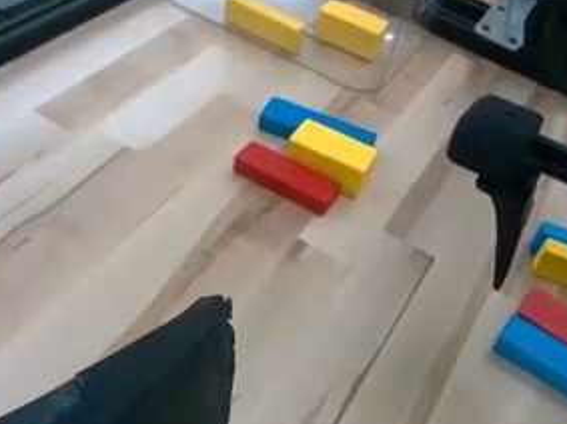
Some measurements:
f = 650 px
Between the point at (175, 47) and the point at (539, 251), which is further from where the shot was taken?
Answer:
the point at (175, 47)
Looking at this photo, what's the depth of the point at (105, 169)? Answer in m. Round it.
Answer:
0.47 m
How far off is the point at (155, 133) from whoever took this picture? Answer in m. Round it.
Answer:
0.50 m
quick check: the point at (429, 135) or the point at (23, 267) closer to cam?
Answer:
the point at (23, 267)
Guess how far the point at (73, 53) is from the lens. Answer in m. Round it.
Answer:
0.55 m
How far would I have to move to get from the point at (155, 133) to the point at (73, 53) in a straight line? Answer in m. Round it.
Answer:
0.11 m
